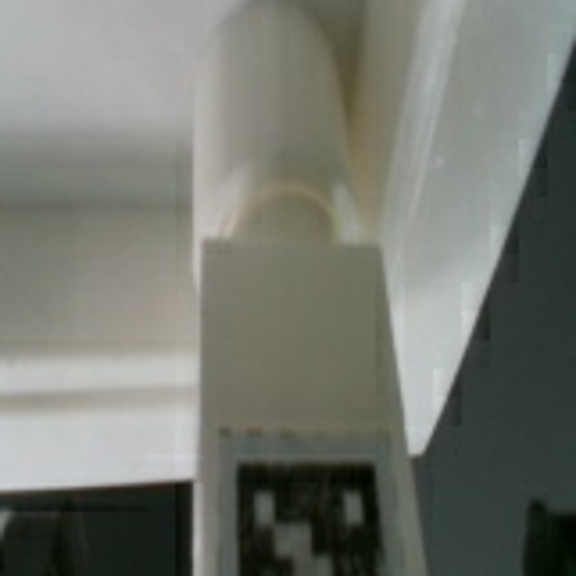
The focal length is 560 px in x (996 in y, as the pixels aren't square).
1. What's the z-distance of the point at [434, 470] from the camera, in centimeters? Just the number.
22.1
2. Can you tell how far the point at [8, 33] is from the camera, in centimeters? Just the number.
11.2
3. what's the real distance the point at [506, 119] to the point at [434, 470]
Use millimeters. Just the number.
135
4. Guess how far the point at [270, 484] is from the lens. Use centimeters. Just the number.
8.1
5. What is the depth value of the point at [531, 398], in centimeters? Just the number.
20.3
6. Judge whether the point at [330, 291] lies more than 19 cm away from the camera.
No
